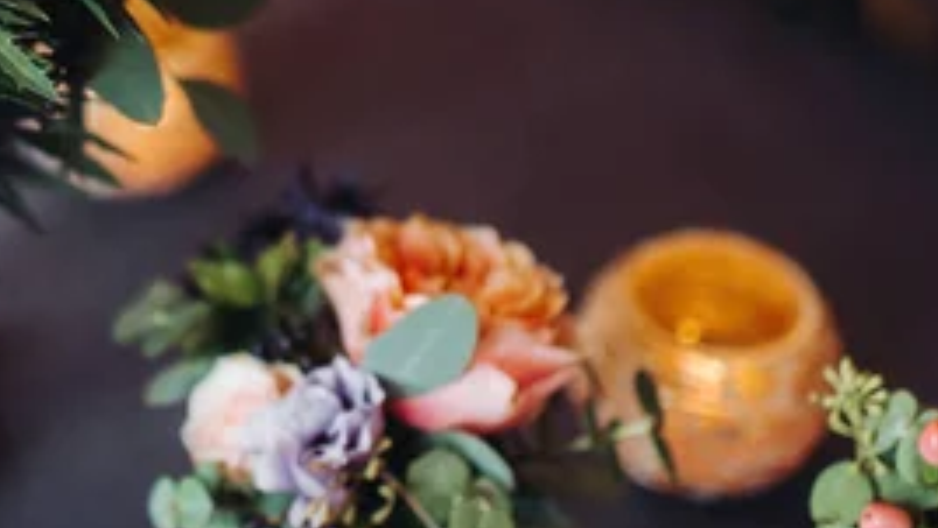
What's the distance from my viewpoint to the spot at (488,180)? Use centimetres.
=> 120.9 cm
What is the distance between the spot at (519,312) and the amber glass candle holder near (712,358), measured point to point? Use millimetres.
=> 108 mm
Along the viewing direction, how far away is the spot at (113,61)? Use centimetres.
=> 93.1 cm
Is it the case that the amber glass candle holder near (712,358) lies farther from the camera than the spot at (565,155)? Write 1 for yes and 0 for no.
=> 0
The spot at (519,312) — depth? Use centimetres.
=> 93.3 cm
